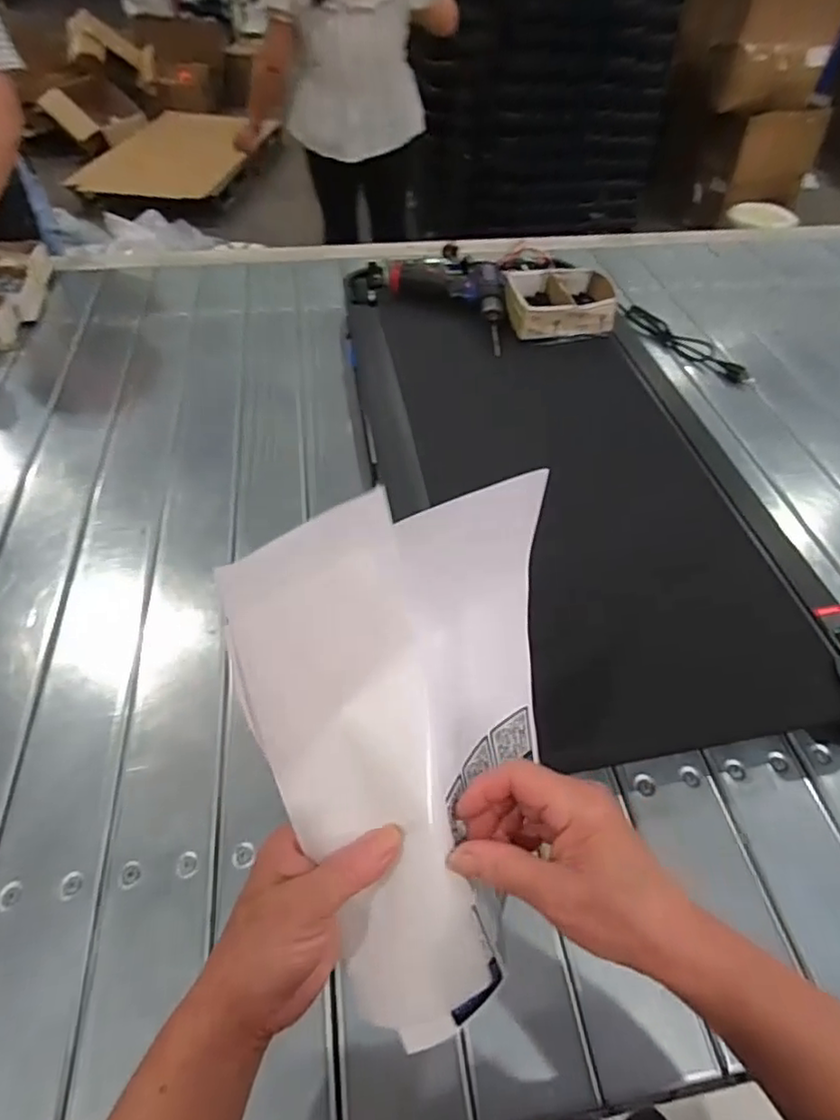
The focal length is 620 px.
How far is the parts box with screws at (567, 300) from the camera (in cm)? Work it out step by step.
Opposite edges: (505, 307), (617, 301)
Physical span ≈ 19.5 cm
Apparent span = √((617 - 505)² + (307 - 301)²) = 112 px
Depth = focal length · physical span / apparent span = 620 · 19.5 / 112 = 107.9 cm
